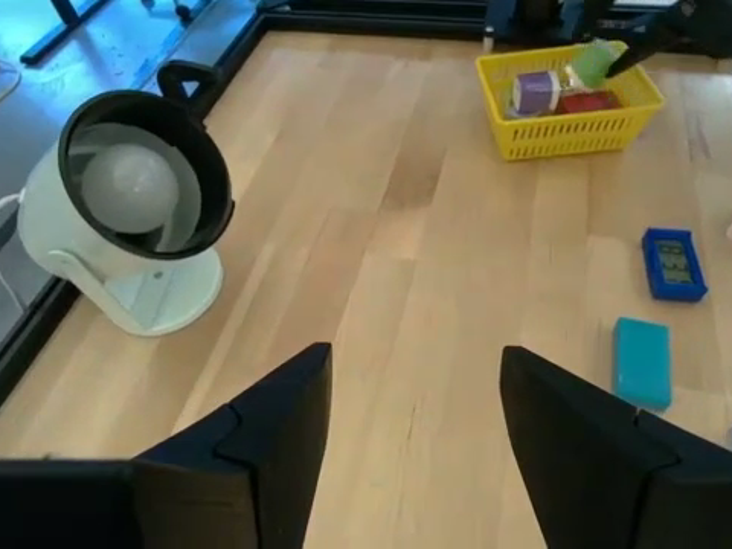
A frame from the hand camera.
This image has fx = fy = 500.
> Which one's further back, the surface at <626, 304> or the surface at <580, 154>?
A. the surface at <580, 154>
B. the surface at <626, 304>
A
> How far away does the surface at <575, 199> sit from the point where this was shot?
A. 18.0 inches
B. 10.6 inches
A
> What's the depth to the surface at <57, 32>?
A. 29.8 inches
B. 101.9 inches
C. 55.1 inches
B
> How far away does the surface at <270, 351> sit from the point where this was shot?
A. 6.2 inches
B. 15.4 inches
C. 9.8 inches
D. 24.2 inches
B
> So how far away from us is the surface at <44, 406> in this picture?
A. 14.9 inches
B. 8.2 inches
C. 4.5 inches
A
> Depth to the surface at <397, 69>, please.
A. 24.0 inches
B. 46.1 inches
C. 12.5 inches
D. 88.4 inches
A
